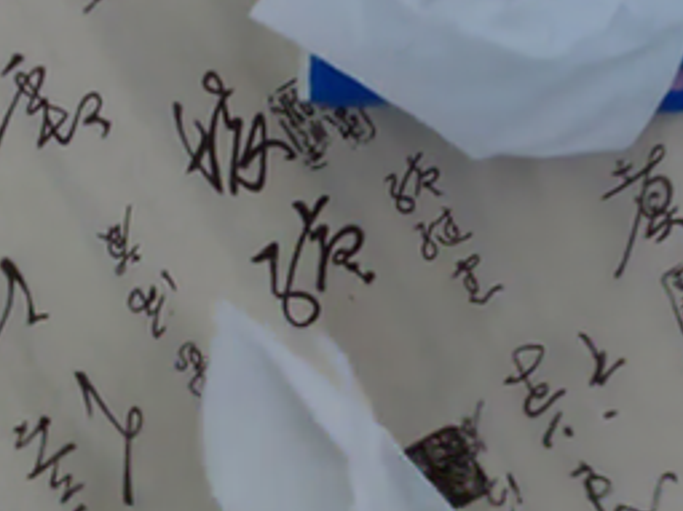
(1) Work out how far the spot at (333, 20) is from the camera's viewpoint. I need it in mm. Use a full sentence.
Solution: The spot at (333, 20) lies at roughly 348 millimeters from the camera.
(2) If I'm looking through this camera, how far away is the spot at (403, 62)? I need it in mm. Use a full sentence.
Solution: The spot at (403, 62) lies at roughly 352 millimeters from the camera.
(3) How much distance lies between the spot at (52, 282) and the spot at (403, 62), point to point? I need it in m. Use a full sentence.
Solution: In the real scene, the spot at (52, 282) and the spot at (403, 62) are separated by 0.149 meters, point to point.
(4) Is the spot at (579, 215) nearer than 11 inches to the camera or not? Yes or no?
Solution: No
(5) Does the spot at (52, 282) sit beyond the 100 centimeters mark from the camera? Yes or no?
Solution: No
